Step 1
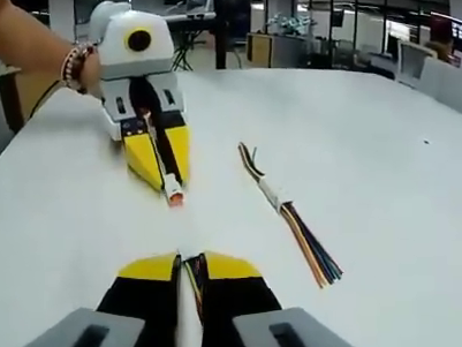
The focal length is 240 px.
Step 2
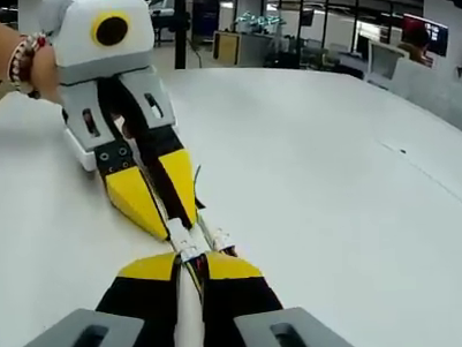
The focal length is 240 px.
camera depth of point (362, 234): 0.160 metres
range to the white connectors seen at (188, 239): 0.138 metres
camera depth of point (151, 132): 0.155 metres
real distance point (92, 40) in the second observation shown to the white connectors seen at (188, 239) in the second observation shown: 0.142 metres
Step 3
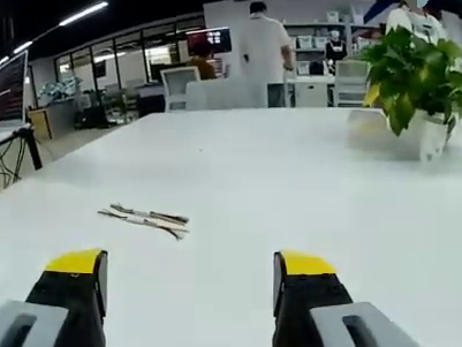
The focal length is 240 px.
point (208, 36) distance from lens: 3.097 metres
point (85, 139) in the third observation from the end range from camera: 0.246 metres
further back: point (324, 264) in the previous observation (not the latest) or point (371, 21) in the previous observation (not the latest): point (371, 21) in the previous observation (not the latest)
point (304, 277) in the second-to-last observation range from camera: 0.129 metres
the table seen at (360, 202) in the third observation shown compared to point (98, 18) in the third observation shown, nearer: the table seen at (360, 202) in the third observation shown
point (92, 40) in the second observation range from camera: 0.123 metres
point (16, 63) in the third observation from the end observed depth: 0.215 metres
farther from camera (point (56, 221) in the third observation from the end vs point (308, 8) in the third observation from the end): point (308, 8) in the third observation from the end
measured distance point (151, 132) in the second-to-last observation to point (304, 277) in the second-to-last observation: 0.133 metres
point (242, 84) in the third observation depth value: 1.202 metres
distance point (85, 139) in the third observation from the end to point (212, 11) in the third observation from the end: 0.489 metres
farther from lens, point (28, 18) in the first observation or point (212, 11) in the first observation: point (212, 11) in the first observation
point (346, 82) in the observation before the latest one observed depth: 0.725 metres
